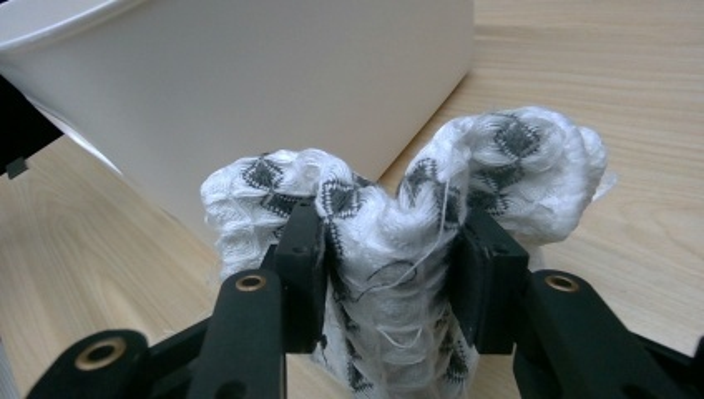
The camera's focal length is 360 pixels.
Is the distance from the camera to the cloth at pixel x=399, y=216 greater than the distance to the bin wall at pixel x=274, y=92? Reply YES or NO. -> NO
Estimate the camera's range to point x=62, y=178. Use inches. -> 14.6 in
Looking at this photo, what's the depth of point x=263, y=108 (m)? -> 0.148 m
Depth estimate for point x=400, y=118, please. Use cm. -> 23.0 cm
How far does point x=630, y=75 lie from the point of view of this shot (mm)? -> 236 mm
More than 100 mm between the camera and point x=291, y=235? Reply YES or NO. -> NO
